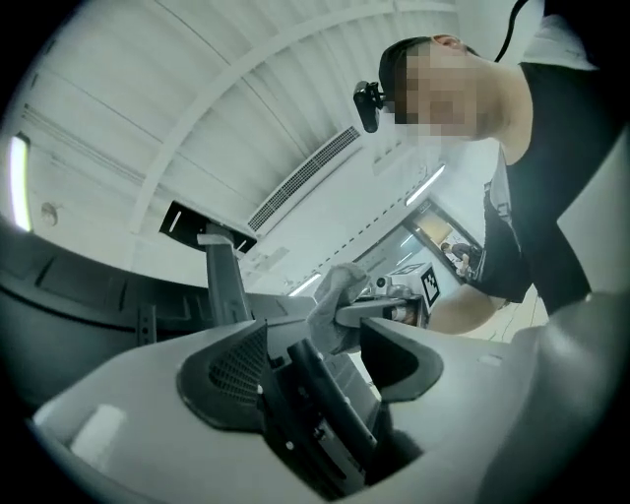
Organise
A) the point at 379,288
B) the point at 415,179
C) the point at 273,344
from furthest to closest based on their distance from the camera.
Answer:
the point at 415,179, the point at 273,344, the point at 379,288

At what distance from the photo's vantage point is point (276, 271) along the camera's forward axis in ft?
8.507

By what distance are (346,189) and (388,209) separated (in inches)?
84.65

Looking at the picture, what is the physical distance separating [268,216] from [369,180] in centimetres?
128.5

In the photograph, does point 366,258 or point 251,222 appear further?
point 366,258

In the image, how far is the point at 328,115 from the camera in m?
1.155

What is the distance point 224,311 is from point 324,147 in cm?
141.7

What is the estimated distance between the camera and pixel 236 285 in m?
0.263

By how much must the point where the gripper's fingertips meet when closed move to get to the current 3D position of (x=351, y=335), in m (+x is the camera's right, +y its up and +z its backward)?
(0.039, -0.057, -0.061)

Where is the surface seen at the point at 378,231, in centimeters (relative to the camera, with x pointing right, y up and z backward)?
(157.8, 41.6, -350.2)

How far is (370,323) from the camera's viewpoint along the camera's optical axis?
79 mm

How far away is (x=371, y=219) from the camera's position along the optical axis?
3.197m

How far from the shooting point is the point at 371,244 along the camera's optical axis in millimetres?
3662

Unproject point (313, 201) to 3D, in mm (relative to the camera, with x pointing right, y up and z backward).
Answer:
(-11, 501, -1530)

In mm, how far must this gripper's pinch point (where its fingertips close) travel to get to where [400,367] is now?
67

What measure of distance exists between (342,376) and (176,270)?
7.164 ft

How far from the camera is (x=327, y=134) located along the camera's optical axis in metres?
1.311

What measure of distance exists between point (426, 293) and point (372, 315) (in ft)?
0.323

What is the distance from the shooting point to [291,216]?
153.6 centimetres

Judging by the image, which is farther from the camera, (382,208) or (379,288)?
(382,208)

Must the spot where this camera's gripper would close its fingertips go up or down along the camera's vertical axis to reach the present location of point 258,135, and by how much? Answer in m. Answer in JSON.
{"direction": "up", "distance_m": 1.010}

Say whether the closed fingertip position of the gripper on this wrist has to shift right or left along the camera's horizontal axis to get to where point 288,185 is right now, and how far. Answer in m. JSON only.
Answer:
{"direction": "left", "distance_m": 0.244}

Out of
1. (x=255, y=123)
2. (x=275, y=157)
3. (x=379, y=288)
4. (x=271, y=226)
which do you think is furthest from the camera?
(x=271, y=226)

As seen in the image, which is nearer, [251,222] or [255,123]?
[255,123]

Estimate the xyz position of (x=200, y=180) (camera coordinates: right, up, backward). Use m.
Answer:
(-0.998, 0.595, -1.049)

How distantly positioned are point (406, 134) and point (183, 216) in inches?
108.51

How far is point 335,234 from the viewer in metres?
2.882
